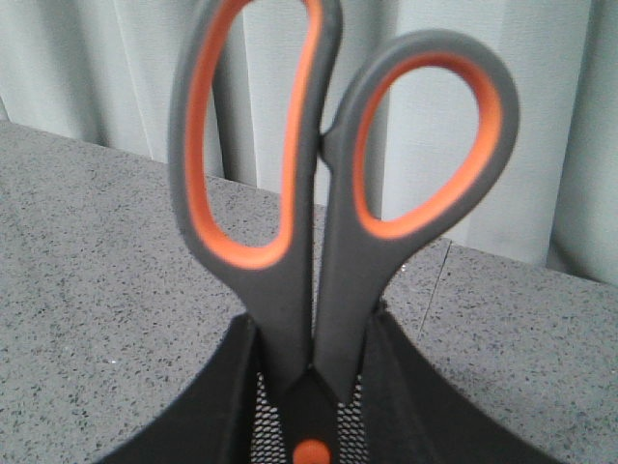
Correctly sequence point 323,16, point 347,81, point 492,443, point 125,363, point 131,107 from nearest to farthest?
1. point 492,443
2. point 323,16
3. point 125,363
4. point 347,81
5. point 131,107

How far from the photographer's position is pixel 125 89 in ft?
1.524

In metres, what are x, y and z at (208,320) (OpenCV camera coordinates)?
(-0.066, 0.062, 0.300)

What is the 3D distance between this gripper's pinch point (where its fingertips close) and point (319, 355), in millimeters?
6

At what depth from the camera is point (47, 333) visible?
286mm

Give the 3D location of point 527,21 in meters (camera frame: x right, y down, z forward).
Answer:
(0.125, -0.116, 0.277)

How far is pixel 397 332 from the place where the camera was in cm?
10.0

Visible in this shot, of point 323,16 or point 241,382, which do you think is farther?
point 323,16

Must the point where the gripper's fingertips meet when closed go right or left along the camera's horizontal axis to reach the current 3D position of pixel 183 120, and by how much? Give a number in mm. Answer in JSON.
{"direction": "left", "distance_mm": 29}

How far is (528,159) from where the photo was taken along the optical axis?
32.6 centimetres

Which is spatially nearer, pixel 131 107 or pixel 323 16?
pixel 323 16

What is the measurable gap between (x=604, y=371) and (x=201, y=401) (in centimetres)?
28.4

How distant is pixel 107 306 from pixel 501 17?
298mm

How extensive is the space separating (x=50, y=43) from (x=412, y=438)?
0.508 m

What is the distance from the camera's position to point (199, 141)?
10.8 centimetres

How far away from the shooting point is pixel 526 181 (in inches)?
13.21

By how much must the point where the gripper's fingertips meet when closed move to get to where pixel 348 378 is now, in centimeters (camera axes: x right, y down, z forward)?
(0.9, 0.9, 0.7)

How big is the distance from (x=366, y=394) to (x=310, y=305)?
0.027m

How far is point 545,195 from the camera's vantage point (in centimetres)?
34.3

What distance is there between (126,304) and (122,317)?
11 mm

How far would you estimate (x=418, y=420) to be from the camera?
69mm

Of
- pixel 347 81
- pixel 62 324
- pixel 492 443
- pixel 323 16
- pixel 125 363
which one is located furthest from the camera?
pixel 347 81

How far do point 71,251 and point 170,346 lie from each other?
12.5 centimetres

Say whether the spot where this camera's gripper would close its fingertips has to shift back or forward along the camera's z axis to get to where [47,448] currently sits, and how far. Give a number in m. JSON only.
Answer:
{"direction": "forward", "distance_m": 0.111}

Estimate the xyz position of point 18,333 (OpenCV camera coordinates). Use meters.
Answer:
(-0.175, 0.066, 0.285)

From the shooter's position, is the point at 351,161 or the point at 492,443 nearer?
the point at 492,443

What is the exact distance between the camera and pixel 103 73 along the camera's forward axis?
476 millimetres
